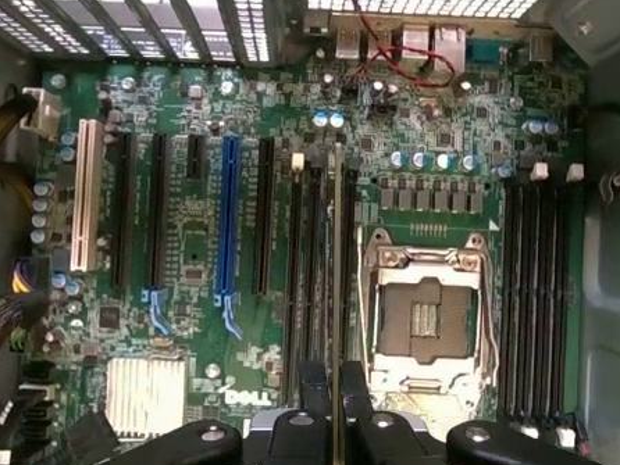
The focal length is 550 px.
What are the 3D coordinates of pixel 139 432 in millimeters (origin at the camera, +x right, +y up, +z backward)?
(-96, -113, -306)

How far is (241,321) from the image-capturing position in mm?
316

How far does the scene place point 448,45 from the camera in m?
0.293

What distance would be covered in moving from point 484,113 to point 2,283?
0.291 m

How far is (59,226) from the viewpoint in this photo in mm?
311

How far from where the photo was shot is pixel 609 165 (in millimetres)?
303

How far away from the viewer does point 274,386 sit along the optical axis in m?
0.315

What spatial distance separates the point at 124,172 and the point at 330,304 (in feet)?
0.457

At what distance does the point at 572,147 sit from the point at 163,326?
258mm

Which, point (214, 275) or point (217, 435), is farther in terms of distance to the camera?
point (214, 275)

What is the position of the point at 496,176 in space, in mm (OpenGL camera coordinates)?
(109, 33, -323)

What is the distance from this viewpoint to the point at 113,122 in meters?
0.312

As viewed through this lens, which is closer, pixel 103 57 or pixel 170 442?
pixel 170 442

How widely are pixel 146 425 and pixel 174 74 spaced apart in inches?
8.01

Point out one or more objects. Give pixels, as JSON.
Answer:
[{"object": "ram", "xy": [335, 244]}]

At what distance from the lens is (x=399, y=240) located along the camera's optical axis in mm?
320

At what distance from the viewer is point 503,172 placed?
0.316 m
